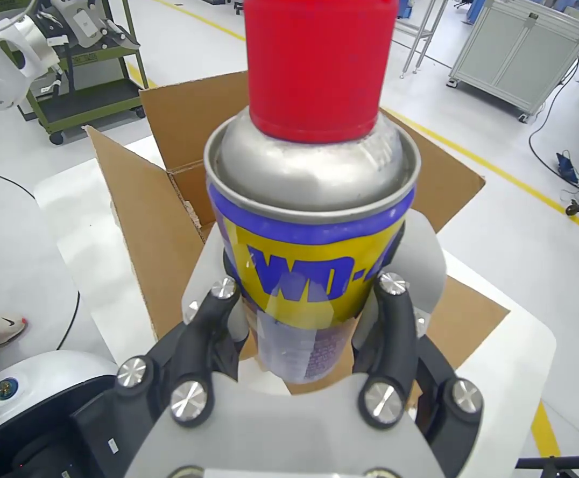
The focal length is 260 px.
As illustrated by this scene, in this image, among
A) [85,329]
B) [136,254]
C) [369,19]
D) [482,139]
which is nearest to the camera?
[369,19]

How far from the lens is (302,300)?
85 millimetres

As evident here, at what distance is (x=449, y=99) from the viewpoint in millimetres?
2492

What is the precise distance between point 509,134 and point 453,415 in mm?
3136

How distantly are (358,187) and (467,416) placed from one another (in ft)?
0.22

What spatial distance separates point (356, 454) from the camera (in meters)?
0.05

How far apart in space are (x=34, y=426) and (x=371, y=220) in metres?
0.83

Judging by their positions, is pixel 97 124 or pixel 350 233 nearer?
pixel 350 233

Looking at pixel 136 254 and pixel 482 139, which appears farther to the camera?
pixel 482 139

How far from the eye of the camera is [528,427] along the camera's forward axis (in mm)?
369

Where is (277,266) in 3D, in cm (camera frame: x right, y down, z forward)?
(-0.4, 0.8, 7.5)

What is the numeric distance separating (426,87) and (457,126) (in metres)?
0.73

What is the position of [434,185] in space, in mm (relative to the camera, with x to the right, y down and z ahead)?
(178, -66, 309)

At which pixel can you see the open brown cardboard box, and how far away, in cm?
(139,231), 22.9 cm

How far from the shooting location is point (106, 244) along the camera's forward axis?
19.32 inches

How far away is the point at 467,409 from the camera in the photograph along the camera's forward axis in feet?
0.21

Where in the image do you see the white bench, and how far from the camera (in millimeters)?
[521,338], 452 millimeters

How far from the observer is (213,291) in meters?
0.09

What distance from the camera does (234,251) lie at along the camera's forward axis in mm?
82
